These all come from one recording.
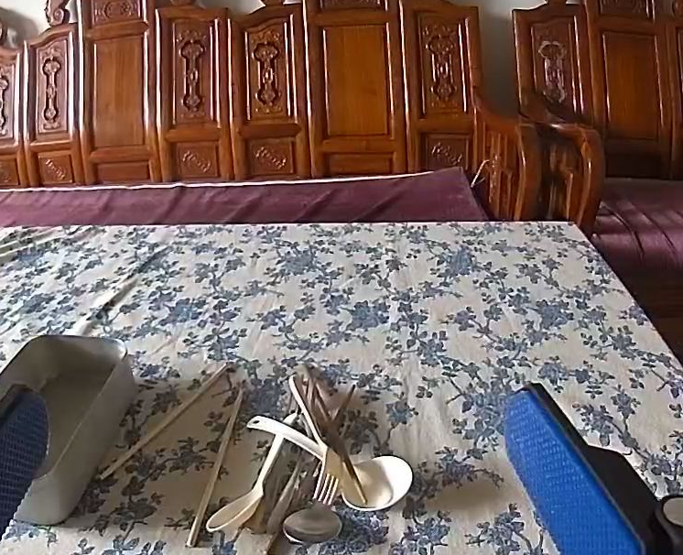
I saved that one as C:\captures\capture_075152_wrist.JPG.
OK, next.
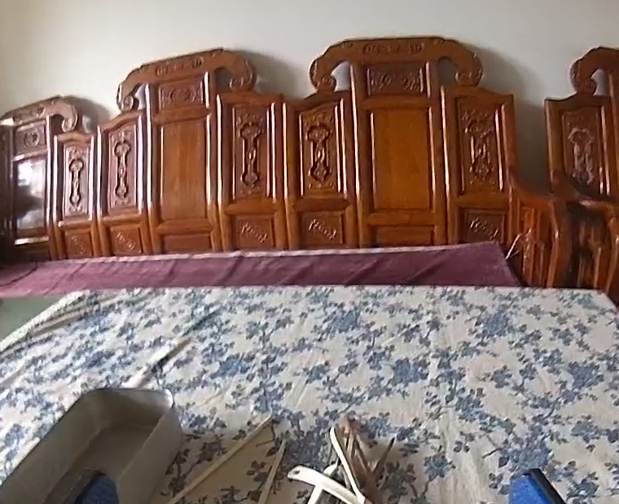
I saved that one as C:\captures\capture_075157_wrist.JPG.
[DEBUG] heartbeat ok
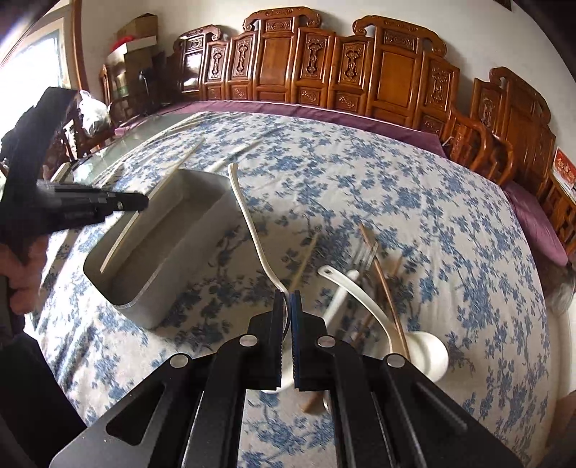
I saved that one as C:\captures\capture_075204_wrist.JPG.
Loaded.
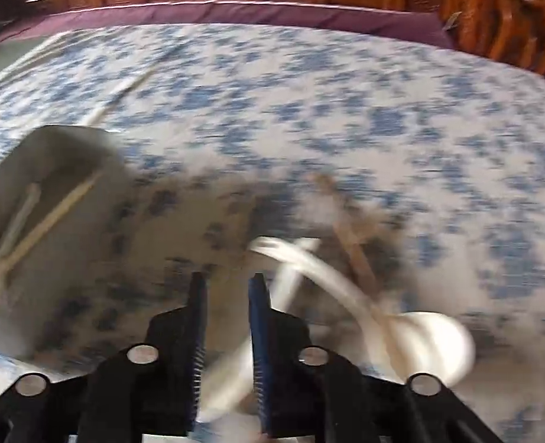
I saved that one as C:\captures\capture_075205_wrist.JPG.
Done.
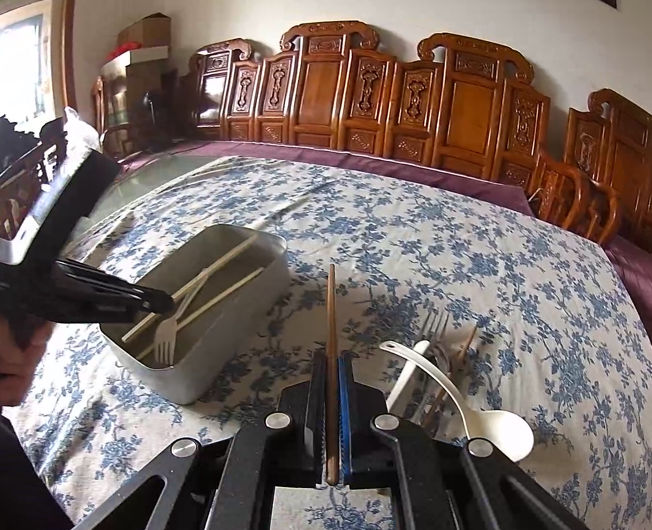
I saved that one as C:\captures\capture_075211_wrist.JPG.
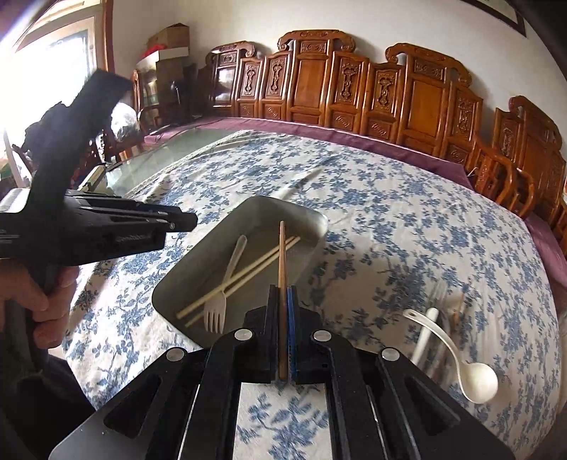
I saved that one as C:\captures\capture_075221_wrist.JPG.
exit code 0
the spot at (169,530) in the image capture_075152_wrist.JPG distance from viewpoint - 0.397 metres.
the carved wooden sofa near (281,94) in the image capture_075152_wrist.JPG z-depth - 1.507 metres.
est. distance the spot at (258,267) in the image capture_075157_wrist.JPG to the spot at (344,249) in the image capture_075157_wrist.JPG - 0.276 metres.
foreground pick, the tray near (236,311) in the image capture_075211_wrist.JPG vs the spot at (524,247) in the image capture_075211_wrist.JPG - The tray near (236,311) in the image capture_075211_wrist.JPG.
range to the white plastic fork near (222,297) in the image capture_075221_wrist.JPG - 0.224 metres.
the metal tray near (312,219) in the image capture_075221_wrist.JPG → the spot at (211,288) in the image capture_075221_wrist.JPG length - 0.157 metres.
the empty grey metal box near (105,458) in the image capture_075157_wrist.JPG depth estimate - 0.474 metres.
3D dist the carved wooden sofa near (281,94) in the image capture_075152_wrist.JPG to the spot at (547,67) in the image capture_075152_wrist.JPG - 0.761 metres.
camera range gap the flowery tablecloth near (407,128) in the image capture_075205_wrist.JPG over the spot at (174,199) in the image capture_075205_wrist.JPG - 0.073 metres.
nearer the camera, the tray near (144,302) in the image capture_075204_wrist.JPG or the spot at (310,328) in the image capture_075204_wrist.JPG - The spot at (310,328) in the image capture_075204_wrist.JPG.
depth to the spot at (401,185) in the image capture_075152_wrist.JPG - 1.431 metres.
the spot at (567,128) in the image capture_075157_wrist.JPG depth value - 1.361 metres.
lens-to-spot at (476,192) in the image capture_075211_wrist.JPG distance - 0.975 metres.
